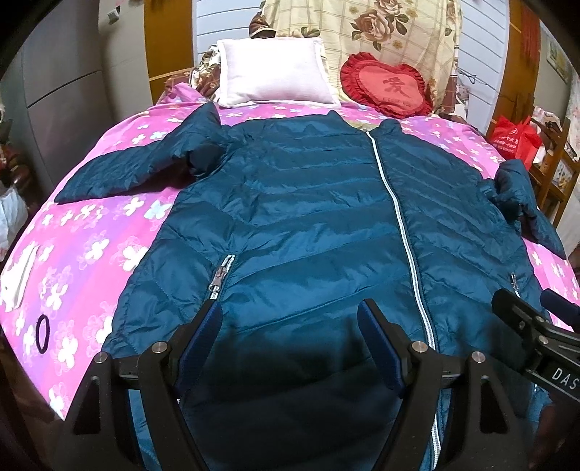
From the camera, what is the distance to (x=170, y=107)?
0.62 meters

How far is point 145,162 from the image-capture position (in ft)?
0.87

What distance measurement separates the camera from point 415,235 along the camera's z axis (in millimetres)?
223

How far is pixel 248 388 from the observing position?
0.381 feet

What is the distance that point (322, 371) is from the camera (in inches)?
4.87

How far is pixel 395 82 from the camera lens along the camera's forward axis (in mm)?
719

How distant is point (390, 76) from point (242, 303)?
108.4 centimetres

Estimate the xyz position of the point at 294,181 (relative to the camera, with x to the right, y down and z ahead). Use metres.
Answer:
(0.006, -0.077, 0.273)

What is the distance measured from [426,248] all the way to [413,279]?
4.6 cm

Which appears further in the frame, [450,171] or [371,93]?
[371,93]

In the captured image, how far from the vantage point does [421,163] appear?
0.35 meters

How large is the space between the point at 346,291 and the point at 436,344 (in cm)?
8.8

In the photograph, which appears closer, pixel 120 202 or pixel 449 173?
pixel 120 202

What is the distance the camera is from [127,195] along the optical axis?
0.29 meters

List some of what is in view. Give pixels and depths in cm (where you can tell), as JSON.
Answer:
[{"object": "white pillow", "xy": [272, 69], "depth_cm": 58.5}, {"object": "pink floral bed", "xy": [90, 249]}]

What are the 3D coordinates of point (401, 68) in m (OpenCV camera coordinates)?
(0.527, -0.829, 0.716)

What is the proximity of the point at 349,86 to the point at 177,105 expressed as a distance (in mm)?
710

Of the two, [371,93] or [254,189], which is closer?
[254,189]
